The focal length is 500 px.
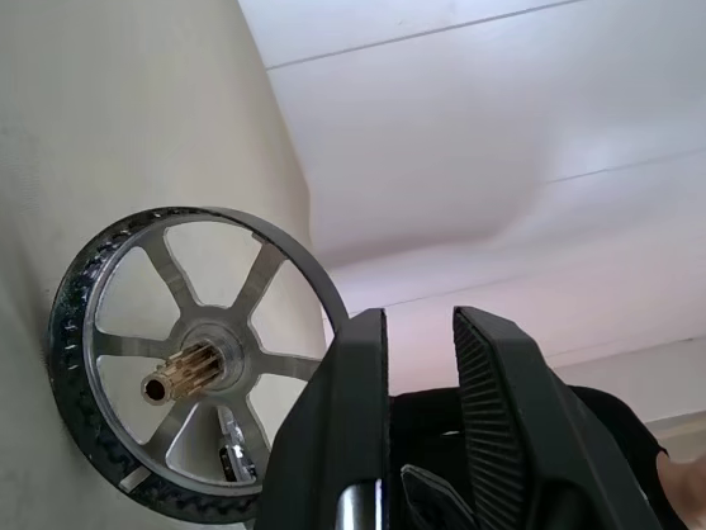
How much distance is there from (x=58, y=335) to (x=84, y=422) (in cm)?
2.5

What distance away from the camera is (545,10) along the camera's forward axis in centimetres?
64.8

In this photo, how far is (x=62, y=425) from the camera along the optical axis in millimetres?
136

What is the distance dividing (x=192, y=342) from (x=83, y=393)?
3.2cm

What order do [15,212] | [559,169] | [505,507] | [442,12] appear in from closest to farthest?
[505,507] < [15,212] < [442,12] < [559,169]

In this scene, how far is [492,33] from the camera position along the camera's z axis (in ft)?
2.179

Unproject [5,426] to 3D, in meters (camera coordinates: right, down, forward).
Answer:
(-0.083, 0.039, 0.119)

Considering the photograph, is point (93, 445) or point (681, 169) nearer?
point (93, 445)

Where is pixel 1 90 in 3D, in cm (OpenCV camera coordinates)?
(-10.1, -5.0, 14.7)

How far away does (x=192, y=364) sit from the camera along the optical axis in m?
0.137

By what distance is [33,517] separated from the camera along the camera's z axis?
0.121m

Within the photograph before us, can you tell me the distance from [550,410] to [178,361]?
0.343 ft

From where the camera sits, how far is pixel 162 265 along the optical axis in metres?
0.141

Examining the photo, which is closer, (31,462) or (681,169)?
(31,462)

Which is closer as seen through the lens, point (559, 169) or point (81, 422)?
point (81, 422)

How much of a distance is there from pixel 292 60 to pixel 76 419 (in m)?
0.600

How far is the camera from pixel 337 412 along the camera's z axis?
66 mm

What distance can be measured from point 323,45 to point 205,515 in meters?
0.613

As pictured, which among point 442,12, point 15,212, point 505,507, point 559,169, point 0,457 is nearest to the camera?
point 505,507

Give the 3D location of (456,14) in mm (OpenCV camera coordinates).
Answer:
(132, -318, 639)

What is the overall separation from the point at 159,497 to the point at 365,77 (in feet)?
2.097

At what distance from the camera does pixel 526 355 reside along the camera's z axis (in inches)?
2.93

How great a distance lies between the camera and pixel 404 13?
62.9 centimetres
